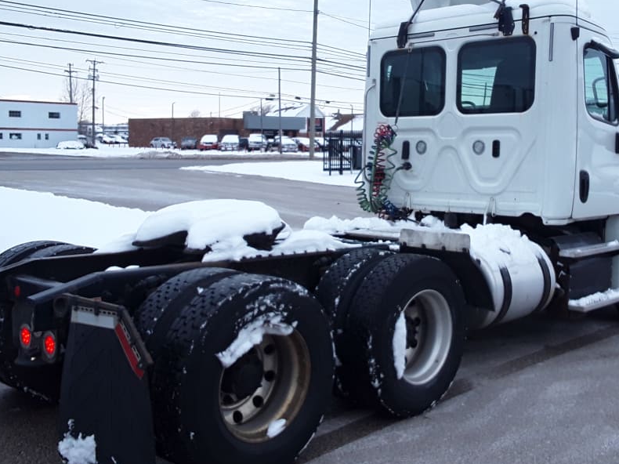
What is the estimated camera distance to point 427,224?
678 centimetres

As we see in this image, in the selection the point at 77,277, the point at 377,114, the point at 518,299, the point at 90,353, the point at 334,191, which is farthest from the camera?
the point at 334,191

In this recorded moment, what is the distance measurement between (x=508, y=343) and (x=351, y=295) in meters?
2.63

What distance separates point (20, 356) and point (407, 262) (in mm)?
2209

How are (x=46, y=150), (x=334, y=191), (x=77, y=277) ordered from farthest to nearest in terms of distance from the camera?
1. (x=46, y=150)
2. (x=334, y=191)
3. (x=77, y=277)

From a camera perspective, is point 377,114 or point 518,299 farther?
point 377,114

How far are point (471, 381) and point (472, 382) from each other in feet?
0.07

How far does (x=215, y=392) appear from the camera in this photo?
3.55m

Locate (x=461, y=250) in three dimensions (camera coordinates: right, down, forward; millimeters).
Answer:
(1013, 122, 5218)

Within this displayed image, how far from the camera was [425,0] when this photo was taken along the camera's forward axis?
7271mm

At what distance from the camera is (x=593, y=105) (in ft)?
21.1

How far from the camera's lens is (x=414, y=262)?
480cm

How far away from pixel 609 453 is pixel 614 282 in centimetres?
291

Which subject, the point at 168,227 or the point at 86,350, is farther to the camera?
the point at 168,227

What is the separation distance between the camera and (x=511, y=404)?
5117 millimetres

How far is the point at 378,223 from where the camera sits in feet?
22.0

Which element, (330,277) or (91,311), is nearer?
(91,311)

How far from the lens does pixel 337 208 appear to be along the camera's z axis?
65.1 feet

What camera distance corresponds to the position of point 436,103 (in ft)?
22.1

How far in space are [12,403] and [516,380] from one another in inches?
134

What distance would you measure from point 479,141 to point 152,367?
154 inches

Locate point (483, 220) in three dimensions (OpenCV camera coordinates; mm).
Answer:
(1483, -97, 6693)

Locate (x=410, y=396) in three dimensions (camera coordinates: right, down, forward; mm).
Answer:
(605, 989, 4734)
